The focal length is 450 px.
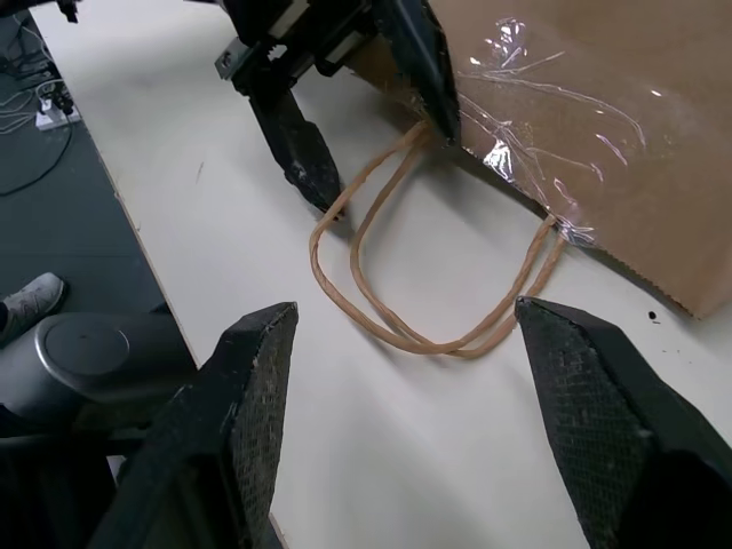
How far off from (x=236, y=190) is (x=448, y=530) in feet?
0.53

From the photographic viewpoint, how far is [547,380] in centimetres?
8.8

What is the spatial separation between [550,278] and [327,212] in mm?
88

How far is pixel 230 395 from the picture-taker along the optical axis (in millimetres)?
64

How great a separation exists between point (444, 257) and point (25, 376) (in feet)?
0.96

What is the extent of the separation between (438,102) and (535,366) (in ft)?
0.30

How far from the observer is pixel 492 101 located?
0.18 meters

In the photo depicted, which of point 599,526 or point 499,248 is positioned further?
point 499,248

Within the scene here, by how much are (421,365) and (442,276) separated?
0.04 metres

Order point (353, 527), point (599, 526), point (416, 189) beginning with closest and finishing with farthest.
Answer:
point (599, 526)
point (353, 527)
point (416, 189)

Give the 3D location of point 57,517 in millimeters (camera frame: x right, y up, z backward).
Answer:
(-184, -149, -271)

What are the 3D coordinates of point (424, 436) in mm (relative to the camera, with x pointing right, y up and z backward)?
(21, -52, -143)

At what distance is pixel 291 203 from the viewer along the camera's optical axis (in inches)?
7.92

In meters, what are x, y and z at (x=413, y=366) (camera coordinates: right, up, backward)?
(0.019, -0.032, -0.156)

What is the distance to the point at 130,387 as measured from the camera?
33.8cm

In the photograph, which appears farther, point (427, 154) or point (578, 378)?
point (427, 154)

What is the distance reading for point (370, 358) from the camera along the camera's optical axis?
160mm

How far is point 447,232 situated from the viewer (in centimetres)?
17.7

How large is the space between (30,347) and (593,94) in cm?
36.1

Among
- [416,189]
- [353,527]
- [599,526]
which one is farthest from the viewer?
[416,189]

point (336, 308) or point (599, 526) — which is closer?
point (599, 526)

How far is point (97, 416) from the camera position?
32.3cm

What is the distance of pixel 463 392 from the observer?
0.15 metres
